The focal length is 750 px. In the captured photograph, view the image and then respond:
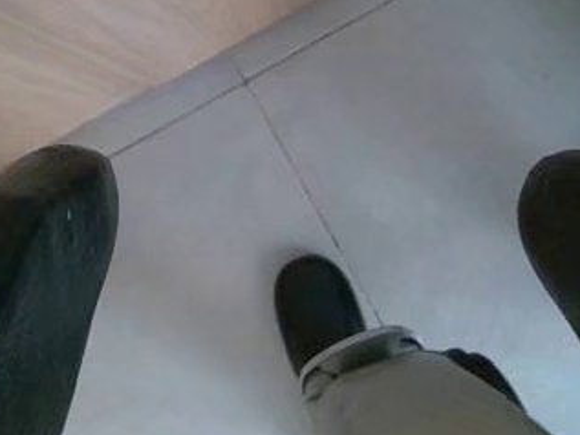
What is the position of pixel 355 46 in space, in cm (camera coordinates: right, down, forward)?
(5.7, -14.9, 62.7)

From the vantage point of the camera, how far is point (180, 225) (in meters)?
0.64

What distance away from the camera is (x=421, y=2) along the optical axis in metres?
0.62

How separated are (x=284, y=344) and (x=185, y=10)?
0.33 metres

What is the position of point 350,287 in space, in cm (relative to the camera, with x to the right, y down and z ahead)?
(5.2, 5.9, 64.7)

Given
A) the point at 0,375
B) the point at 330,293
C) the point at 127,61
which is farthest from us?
the point at 330,293

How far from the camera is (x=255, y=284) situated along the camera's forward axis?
64.7cm

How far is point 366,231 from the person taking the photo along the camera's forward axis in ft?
2.11

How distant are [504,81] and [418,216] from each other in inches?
5.51

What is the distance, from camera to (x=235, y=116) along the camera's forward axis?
0.63 m

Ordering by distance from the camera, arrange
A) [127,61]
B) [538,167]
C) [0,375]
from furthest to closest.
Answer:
[127,61]
[538,167]
[0,375]

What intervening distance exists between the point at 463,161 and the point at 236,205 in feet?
0.66

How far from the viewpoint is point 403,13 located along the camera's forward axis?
2.048 feet

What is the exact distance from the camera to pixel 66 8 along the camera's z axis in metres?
0.29

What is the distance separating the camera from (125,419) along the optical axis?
2.141 feet

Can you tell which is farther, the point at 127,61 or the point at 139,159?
the point at 139,159

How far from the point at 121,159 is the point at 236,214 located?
0.11 meters

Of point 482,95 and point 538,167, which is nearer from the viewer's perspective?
point 538,167

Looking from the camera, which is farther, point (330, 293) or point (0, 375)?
point (330, 293)

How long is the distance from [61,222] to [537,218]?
0.211 ft

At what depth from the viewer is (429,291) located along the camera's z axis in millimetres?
649

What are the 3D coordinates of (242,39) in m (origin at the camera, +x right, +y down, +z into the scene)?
(-0.041, -0.155, 0.624)

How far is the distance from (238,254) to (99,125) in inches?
6.52
